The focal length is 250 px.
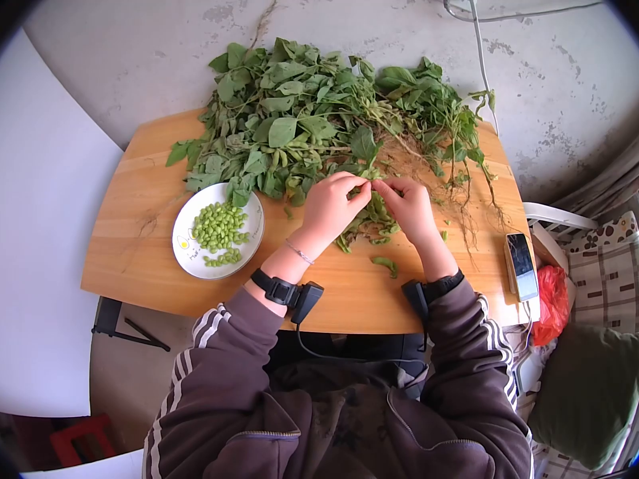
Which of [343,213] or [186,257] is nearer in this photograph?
[343,213]

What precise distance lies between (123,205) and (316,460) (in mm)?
705

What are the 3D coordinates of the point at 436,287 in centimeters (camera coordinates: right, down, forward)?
(18.3, 7.4, 34.9)

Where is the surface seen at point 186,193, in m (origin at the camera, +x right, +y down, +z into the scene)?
(-0.303, -0.108, 0.495)

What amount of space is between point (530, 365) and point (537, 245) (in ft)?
1.487

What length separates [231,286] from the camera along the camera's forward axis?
1.427 feet

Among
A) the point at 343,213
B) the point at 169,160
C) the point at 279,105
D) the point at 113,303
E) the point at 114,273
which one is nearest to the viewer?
the point at 343,213

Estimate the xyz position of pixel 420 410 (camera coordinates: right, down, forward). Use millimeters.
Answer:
(139, 235, 256)

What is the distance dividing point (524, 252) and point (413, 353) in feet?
1.172

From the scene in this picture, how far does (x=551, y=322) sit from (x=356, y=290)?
0.774m

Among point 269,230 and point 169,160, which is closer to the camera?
point 269,230

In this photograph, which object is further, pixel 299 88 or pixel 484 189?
pixel 484 189

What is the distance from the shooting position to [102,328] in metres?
0.776

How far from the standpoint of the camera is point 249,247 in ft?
1.441

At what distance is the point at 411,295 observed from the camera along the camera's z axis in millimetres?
373

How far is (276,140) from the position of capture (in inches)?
17.63

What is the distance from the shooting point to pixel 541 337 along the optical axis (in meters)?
0.559

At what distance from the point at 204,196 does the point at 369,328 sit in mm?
425

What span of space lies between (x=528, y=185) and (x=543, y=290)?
49.6cm

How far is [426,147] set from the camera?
51.1cm

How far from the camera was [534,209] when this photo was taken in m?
0.594

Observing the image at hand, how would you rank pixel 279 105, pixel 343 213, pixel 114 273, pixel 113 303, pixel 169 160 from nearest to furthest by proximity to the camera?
pixel 343 213, pixel 279 105, pixel 114 273, pixel 169 160, pixel 113 303

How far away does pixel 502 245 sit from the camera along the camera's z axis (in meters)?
0.436
